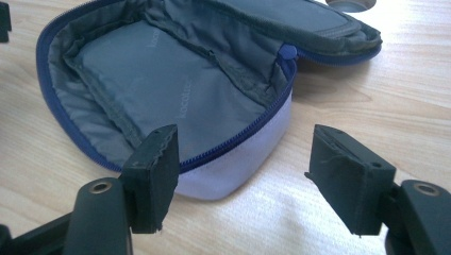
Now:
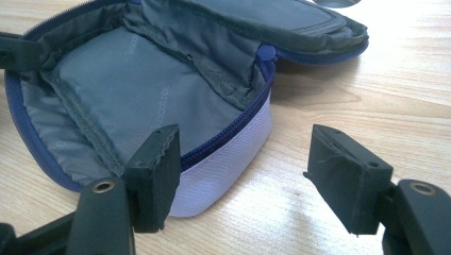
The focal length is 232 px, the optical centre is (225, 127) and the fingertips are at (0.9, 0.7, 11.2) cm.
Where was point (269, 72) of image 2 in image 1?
[291, 71]
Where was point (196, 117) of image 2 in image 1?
[218, 109]
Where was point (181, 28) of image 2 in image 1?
[203, 24]
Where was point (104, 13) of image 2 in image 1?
[127, 6]
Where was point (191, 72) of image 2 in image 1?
[212, 67]
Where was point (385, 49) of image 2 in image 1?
[396, 54]
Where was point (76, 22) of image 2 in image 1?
[100, 13]
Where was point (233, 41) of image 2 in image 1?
[255, 40]
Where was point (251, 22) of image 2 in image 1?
[275, 23]
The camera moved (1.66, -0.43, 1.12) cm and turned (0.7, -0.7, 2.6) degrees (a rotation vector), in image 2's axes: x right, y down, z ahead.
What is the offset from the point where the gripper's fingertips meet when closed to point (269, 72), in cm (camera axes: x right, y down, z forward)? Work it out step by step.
Match in image 1: (291, 71)
Lens distortion: small
Corrected for the turn = (291, 71) rotated by (-0.7, 0.7, -2.6) degrees = (291, 71)
Disparity in x = 291 - 269 = 22 px
Pixels from centre = 291 - 225 = 66 px
Depth = (focal length * move right - pixels from centre * move ahead) / disparity = (232 * 1.66 - 66 * 1.12) / 22 = (385.12 - 73.92) / 22 = 311.2 / 22 = 14.1 cm
Right of the camera = (x - centre x) * depth / focal length = (269 - 225) * 14.1 / 232 = 2.7 cm
Down from the camera = (y - centre y) * depth / focal length = (72 - 127) * 14.1 / 232 = -3.3 cm
From the fingertips = (right, down, depth) - fingertips = (2.7, -3.3, 14.1) - (0.9, 0.7, 11.2) = (1.8, -4.0, 2.9) cm
If I closed now, would that point be between the fingertips? no
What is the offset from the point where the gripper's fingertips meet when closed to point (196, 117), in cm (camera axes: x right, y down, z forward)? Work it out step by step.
Match in image 1: (218, 109)
Lens distortion: small
Corrected for the turn = (218, 109) rotated by (-0.7, 0.7, -2.6) degrees = (220, 112)
Disparity in x = 220 - 196 = 24 px
Pixels from centre = 220 - 225 = -5 px
Depth = (focal length * move right - pixels from centre * move ahead) / disparity = (232 * 1.66 - (-5) * 1.12) / 24 = (385.12 - (-5.6)) / 24 = 390.72 / 24 = 16.3 cm
Right of the camera = (x - centre x) * depth / focal length = (196 - 225) * 16.3 / 232 = -2.0 cm
Down from the camera = (y - centre y) * depth / focal length = (117 - 127) * 16.3 / 232 = -0.7 cm
From the fingertips = (right, down, depth) - fingertips = (-2.0, -0.7, 16.3) - (0.9, 0.7, 11.2) = (-2.9, -1.4, 5.1) cm
If I closed now, would that point be between the fingertips? no
